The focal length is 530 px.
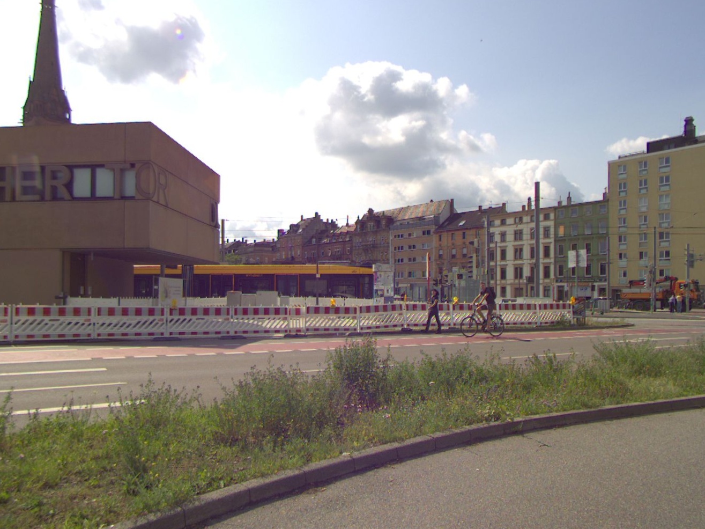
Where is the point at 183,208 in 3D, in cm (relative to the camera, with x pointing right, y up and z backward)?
(-771, 243, -2359)

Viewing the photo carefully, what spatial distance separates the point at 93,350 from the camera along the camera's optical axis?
11.5m

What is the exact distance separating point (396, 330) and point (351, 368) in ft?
41.2

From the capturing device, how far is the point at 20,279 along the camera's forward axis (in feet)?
64.4

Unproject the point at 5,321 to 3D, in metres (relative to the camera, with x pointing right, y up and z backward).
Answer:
(-12.61, -1.99, -18.20)

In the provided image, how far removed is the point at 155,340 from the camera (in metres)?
13.7

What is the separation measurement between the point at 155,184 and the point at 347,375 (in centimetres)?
1623

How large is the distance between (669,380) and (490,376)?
11.4 feet

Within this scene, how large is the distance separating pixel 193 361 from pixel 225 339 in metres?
4.19

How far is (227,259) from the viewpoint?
33.4 metres

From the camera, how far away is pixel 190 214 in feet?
80.5

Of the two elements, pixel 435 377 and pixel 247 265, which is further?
pixel 247 265

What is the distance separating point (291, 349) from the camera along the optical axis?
12736 millimetres

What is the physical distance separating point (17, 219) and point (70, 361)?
13182mm

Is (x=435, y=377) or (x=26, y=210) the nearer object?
(x=435, y=377)

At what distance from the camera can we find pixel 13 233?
1974 cm

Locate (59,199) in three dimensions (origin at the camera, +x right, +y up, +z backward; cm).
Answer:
(-1131, 239, -1967)

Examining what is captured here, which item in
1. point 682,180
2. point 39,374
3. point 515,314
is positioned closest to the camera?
point 39,374

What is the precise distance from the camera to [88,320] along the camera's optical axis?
19.7 m

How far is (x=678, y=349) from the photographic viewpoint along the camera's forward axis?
425 inches

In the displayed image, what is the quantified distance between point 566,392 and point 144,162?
17484 millimetres

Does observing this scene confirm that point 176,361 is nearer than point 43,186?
Yes

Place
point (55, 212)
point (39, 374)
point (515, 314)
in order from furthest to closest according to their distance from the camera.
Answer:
point (515, 314) → point (55, 212) → point (39, 374)
